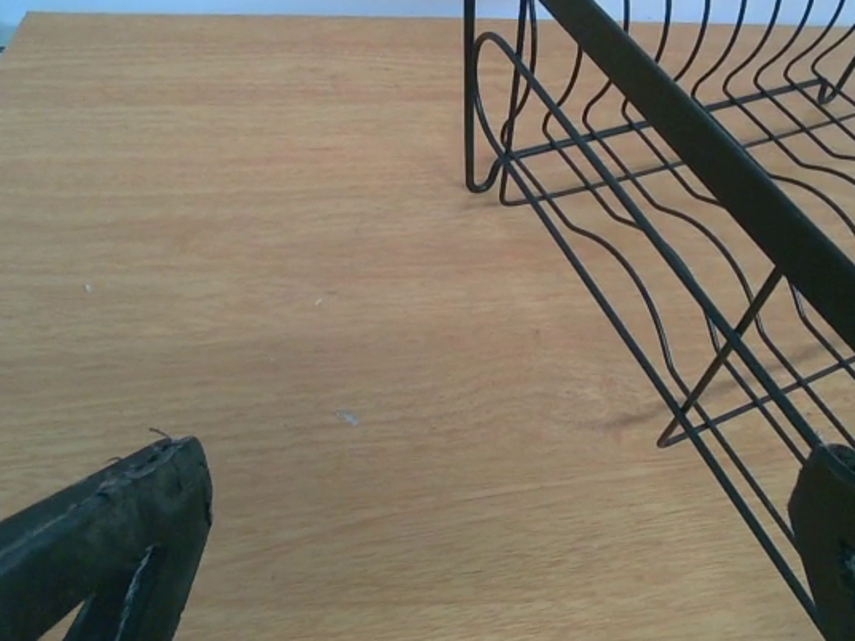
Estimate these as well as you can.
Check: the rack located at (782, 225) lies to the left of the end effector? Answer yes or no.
no

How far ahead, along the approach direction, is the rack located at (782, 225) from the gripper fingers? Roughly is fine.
The rack located at (782, 225) is 5 centimetres ahead.

